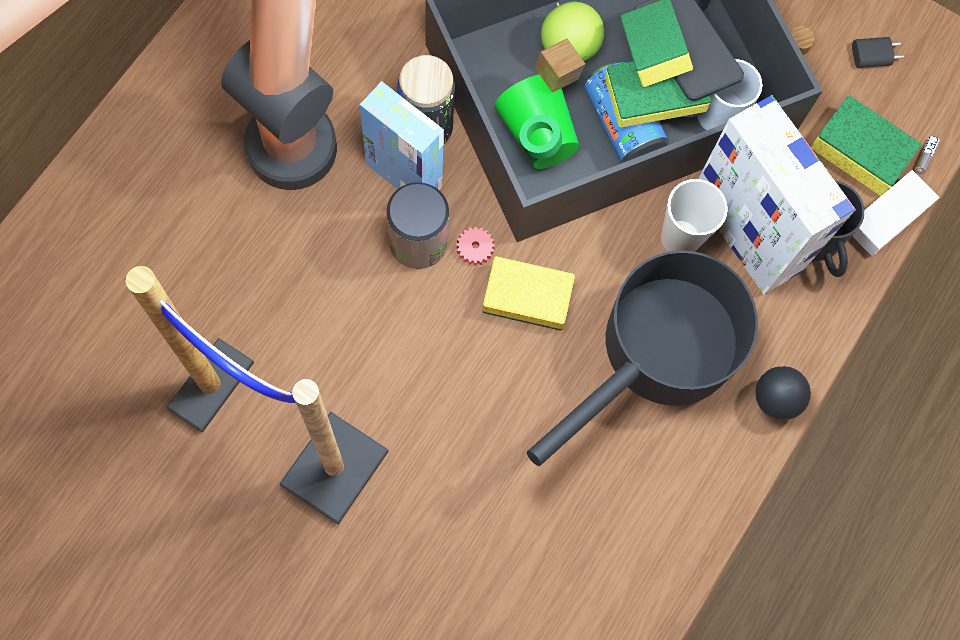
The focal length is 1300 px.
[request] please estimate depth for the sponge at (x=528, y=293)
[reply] It's 1.58 m away.
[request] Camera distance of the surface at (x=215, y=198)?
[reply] It's about 1.64 m away.
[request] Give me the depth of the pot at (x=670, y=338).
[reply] Roughly 1.61 m from the viewpoint.
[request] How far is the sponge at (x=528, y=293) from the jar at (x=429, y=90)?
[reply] They're about 0.27 m apart.
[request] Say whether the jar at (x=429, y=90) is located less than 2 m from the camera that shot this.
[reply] Yes.
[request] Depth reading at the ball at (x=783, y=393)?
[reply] 1.53 m, roughly.
